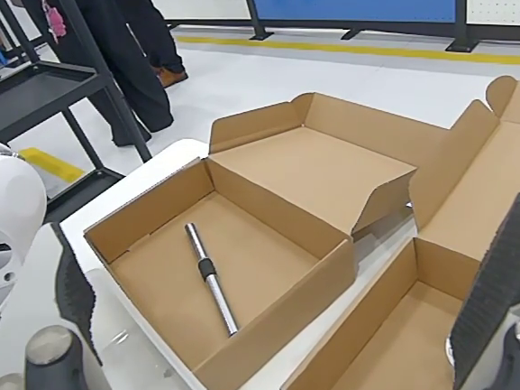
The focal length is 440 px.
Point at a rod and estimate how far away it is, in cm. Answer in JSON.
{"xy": [207, 270], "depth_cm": 54.3}
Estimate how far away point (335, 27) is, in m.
2.498
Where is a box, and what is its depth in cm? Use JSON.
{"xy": [283, 264], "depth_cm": 53.9}
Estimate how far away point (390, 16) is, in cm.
225.5
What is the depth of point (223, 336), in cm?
48.0
